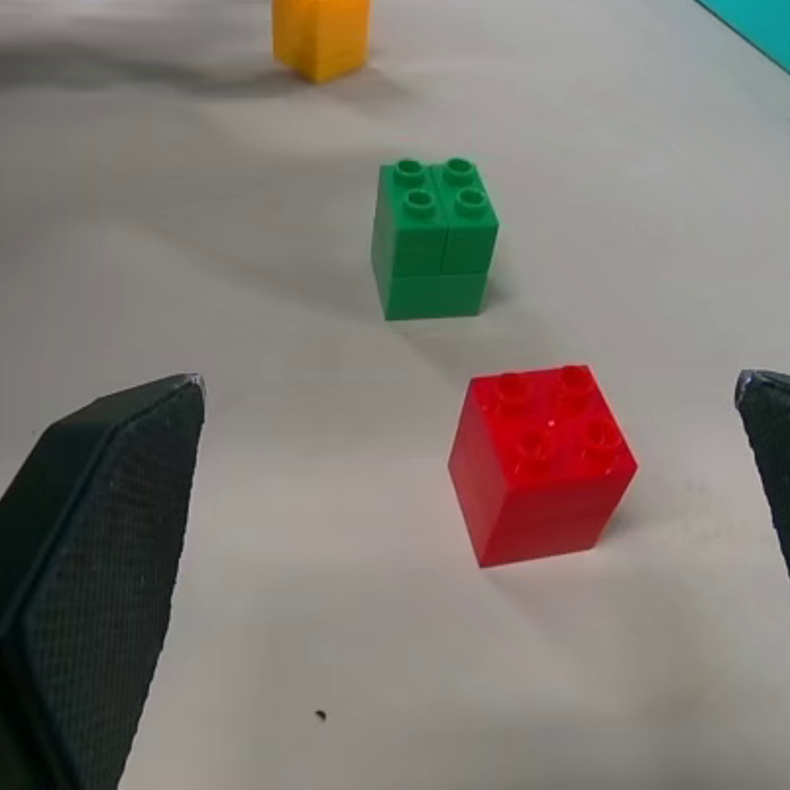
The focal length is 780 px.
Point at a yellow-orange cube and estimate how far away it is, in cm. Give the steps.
Pixel: (323, 22)
Opposite edges: (272, 23), (370, 23)
Apparent size = 370 - 272 = 98 px
Real size ≈ 4.1 cm
Distance from the camera = focal length × real size / apparent size = 780 × 4.1 / 98 = 32.6 cm
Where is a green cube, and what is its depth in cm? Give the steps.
Pixel: (435, 238)
Opposite edges: (435, 164), (435, 317)
Apparent size = 317 - 164 = 153 px
Real size ≈ 4.6 cm
Distance from the camera = focal length × real size / apparent size = 780 × 4.6 / 153 = 23.5 cm
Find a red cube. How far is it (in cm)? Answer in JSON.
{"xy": [543, 462], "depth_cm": 15.8}
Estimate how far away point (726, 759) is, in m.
0.158
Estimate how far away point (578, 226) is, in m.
0.282
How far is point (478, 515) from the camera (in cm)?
18.1
